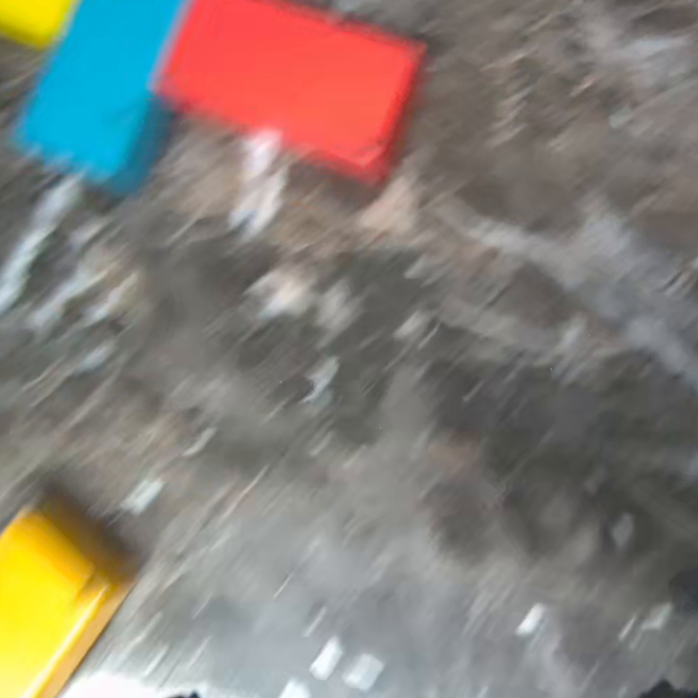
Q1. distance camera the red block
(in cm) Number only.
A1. 17.8

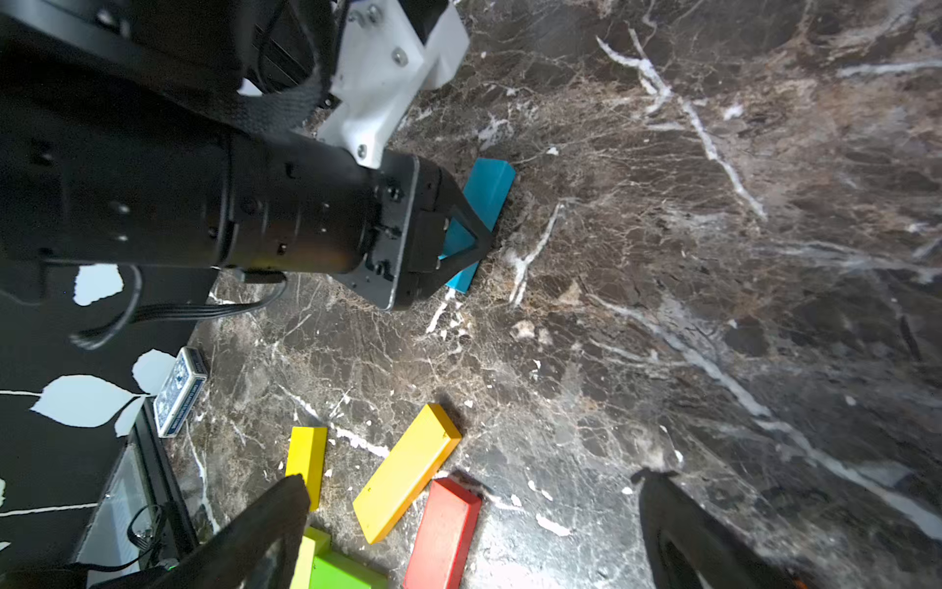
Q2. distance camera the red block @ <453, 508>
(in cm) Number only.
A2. 19.4

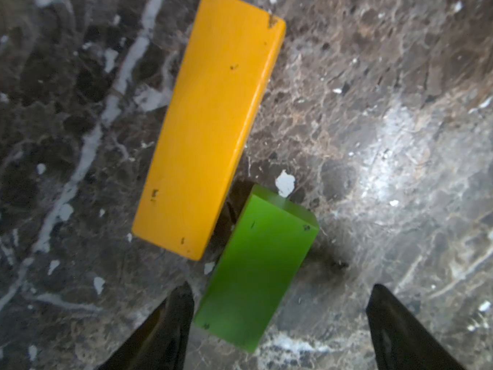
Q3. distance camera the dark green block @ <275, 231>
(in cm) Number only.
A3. 9.3

